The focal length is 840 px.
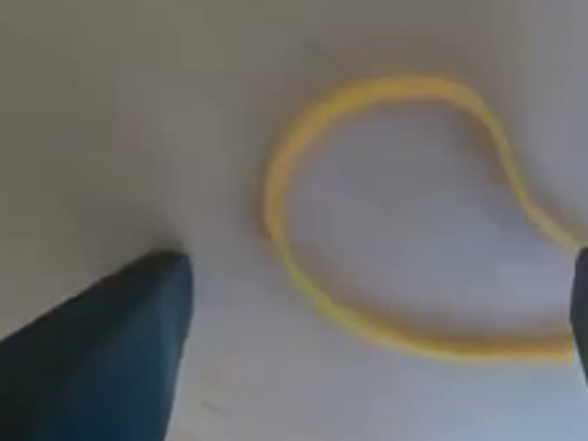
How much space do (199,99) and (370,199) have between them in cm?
2.4

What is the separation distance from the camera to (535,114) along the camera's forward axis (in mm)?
98

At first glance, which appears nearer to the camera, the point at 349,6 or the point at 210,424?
the point at 349,6

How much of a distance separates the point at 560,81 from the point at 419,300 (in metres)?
0.033

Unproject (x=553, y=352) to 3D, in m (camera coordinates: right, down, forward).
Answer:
(0.036, 0.018, 0.118)

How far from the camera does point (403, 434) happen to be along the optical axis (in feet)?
0.399

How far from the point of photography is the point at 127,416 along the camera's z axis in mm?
93

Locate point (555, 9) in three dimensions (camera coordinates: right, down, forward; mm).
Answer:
(29, -23, 91)

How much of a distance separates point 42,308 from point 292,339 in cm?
3.1

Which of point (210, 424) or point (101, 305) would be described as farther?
point (210, 424)

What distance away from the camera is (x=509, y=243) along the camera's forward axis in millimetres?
107

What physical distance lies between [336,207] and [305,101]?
1.4 centimetres

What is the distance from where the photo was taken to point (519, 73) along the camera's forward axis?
0.310 feet

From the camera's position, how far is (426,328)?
4.42 inches

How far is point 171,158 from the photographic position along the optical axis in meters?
0.093

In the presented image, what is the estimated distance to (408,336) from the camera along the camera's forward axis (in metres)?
0.112

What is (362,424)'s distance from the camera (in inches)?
4.69

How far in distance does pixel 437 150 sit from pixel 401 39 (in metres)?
0.015

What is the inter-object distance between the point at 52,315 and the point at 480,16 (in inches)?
2.16

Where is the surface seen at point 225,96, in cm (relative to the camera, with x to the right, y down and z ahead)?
(-0.7, -1.3, 9.0)
